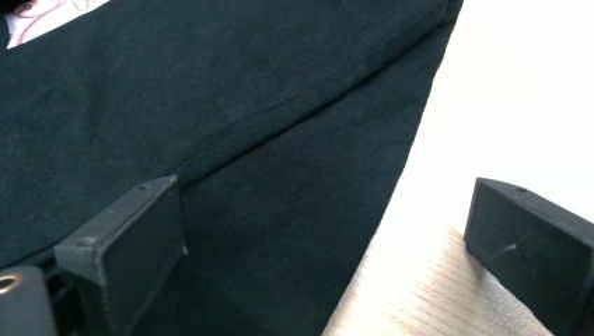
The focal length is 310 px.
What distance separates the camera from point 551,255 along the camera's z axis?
0.062 metres

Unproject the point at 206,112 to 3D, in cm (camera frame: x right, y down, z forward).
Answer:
(-3.5, -2.2, 12.0)

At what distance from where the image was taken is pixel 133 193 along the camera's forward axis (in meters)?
0.074

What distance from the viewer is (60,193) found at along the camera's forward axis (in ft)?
0.299

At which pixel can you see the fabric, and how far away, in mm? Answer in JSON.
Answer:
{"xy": [210, 84], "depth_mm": 127}

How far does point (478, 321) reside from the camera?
88 millimetres

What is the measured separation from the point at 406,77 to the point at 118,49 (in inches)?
5.04

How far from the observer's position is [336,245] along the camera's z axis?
0.317 ft

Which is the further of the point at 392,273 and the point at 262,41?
the point at 262,41

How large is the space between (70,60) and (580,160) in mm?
210

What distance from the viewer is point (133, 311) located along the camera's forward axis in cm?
6.3

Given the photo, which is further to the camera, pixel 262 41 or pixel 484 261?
pixel 262 41

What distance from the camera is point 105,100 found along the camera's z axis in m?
0.114

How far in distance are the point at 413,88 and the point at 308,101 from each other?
44 mm

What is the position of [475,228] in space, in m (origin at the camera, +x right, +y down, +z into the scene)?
(0.048, 0.016, 0.081)

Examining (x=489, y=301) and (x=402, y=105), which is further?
(x=402, y=105)

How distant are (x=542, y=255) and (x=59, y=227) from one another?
0.122 meters

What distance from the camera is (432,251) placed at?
97mm
